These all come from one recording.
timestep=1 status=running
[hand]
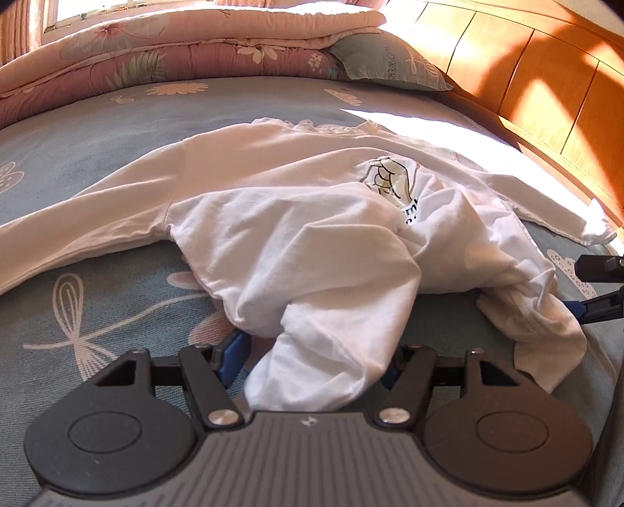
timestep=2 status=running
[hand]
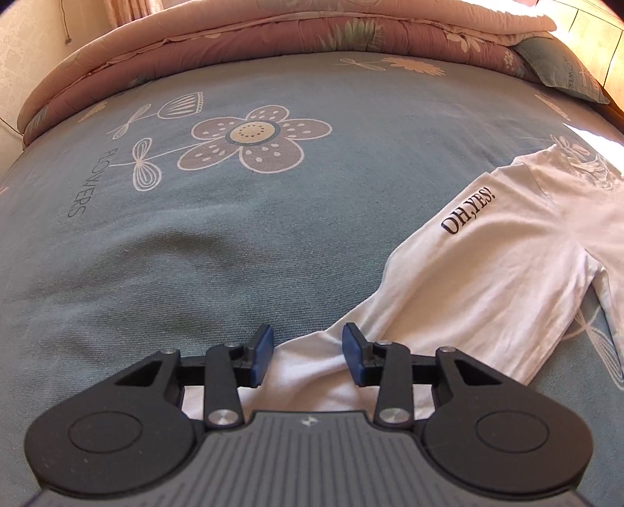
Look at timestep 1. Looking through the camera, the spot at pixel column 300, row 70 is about 729 mm away.
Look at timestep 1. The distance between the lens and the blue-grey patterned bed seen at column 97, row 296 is 154 mm.
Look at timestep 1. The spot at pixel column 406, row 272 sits 121 mm from the camera.
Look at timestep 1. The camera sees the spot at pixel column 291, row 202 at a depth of 147 mm.
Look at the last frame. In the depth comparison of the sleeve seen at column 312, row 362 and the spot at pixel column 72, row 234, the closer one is the sleeve seen at column 312, row 362.
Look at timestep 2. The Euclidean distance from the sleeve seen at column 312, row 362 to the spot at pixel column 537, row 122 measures 583 mm.
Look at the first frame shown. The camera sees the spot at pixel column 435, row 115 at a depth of 669 mm.
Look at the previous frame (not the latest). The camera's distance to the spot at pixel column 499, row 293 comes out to 179 mm.
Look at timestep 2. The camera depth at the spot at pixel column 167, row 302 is 176 mm.
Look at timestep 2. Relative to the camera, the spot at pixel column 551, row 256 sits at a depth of 183 mm.
